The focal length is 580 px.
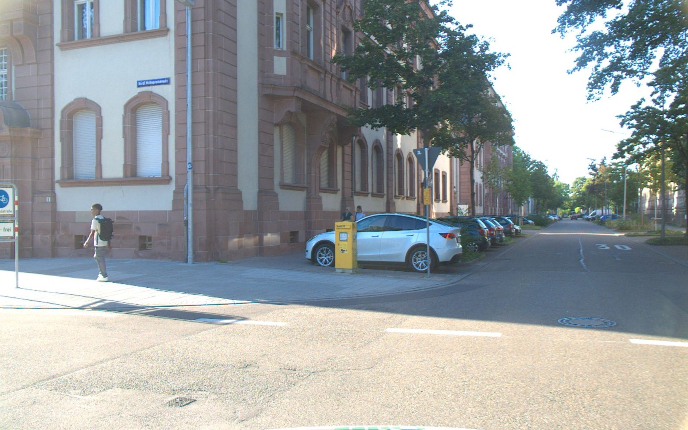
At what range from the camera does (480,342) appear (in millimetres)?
6901

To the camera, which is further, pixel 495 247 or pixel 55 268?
pixel 495 247

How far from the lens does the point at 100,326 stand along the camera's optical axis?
8.20m

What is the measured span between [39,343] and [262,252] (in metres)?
12.4

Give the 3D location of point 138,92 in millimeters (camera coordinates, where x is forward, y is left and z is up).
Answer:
(18046, 6584, 3520)

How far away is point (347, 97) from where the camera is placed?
25.1 metres

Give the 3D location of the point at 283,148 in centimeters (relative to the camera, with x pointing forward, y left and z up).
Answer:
(2158, 246, 225)

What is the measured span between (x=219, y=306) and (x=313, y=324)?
246 centimetres

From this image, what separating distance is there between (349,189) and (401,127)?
19.2 feet

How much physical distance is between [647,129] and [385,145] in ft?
44.1

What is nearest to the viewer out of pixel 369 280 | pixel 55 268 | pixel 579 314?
pixel 579 314

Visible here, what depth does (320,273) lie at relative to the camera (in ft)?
48.7

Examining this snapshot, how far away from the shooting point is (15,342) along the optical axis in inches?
281

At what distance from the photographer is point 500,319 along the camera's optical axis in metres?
8.36

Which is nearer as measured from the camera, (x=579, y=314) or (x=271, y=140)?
(x=579, y=314)

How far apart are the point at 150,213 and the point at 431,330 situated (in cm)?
1266

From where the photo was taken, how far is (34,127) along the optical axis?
63.7 feet

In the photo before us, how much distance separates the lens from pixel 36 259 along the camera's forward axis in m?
18.6

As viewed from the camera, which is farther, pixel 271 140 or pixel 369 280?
pixel 271 140

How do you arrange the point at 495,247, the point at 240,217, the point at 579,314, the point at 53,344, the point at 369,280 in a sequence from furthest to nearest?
the point at 495,247
the point at 240,217
the point at 369,280
the point at 579,314
the point at 53,344

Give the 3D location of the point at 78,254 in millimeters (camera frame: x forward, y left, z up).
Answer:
(18905, 8857, -1336)

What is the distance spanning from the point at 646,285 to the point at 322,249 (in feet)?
28.4

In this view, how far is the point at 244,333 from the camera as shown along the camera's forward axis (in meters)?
7.60
